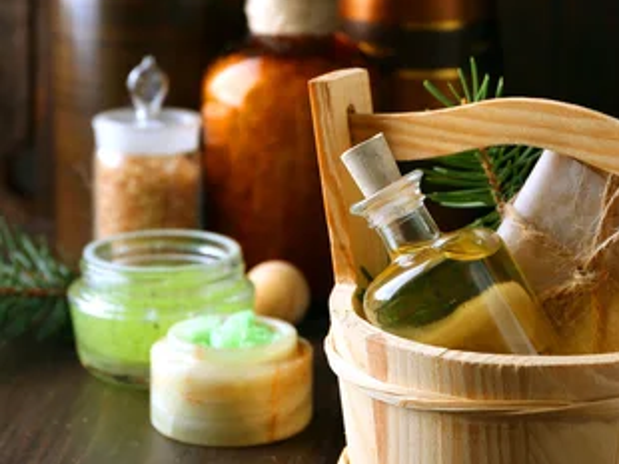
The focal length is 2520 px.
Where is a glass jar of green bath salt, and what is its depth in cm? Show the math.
Position in the image: (150, 295)
Edge pixels: (76, 337), (236, 245)
Apparent size = √((236 − 76)² + (337 − 245)²) = 185 px
Actual size ≈ 7.7 cm
Depth = focal length × actual size / apparent size = 2520 × 7.7 / 185 = 104.9 cm
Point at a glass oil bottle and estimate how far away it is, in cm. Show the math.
Position in the image: (440, 271)
Edge pixels: (342, 159), (520, 355)
Apparent size = √((520 − 342)² + (355 − 159)²) = 265 px
Actual size ≈ 9.3 cm
Depth = focal length × actual size / apparent size = 2520 × 9.3 / 265 = 88.4 cm
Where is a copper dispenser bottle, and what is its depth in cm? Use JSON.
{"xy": [130, 19], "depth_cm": 117.3}
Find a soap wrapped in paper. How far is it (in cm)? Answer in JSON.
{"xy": [596, 255], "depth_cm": 92.2}
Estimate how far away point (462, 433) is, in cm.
85.7
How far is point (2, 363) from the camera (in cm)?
109.5
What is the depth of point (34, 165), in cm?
134.1
